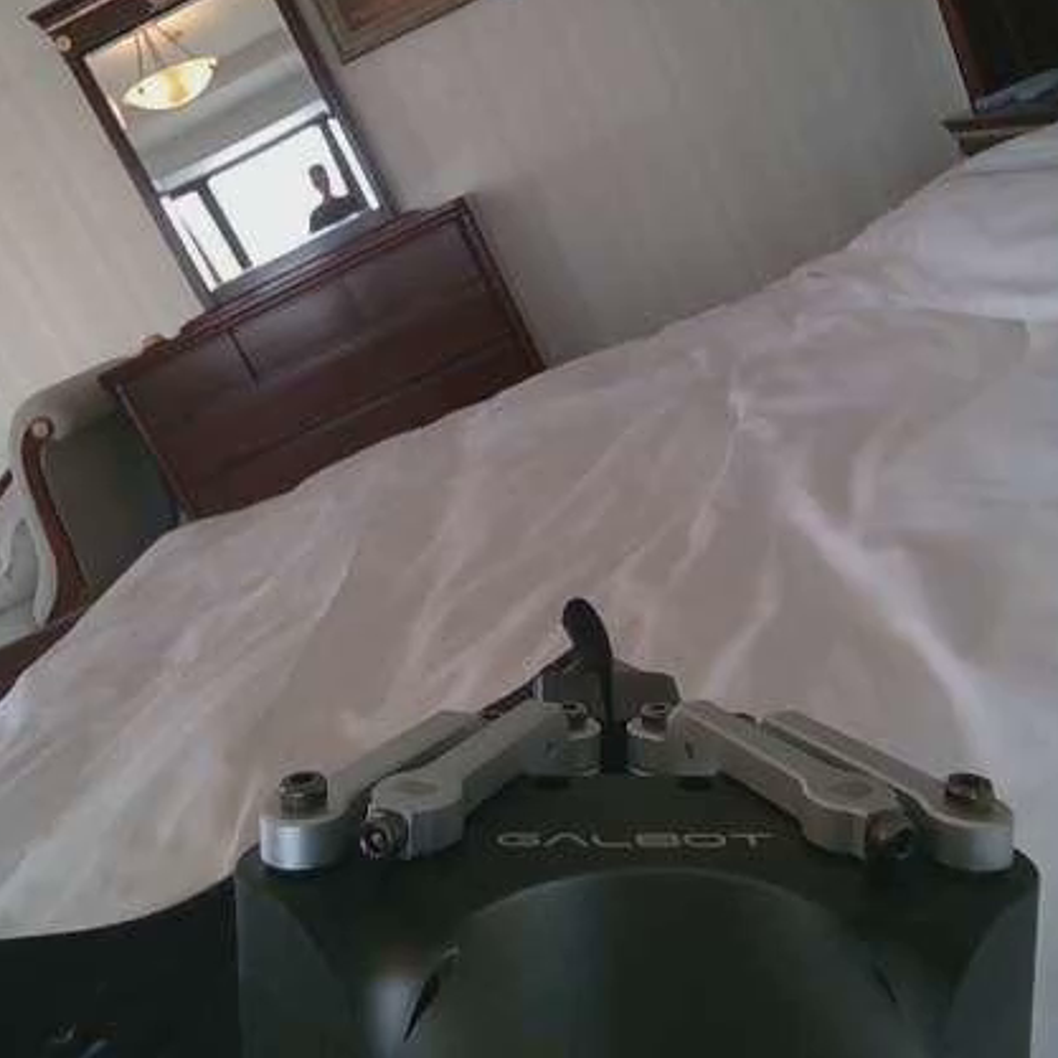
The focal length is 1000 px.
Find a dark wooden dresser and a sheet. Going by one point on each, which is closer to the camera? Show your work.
Dark wooden dresser: at (391, 333), depth ~ 278.9 cm
Sheet: at (1005, 493), depth ~ 52.6 cm
Comparison: 52.6 < 278.9
Closer to the camera: sheet
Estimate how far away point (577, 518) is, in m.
0.81
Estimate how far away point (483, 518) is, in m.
0.90
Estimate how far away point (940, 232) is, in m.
1.01
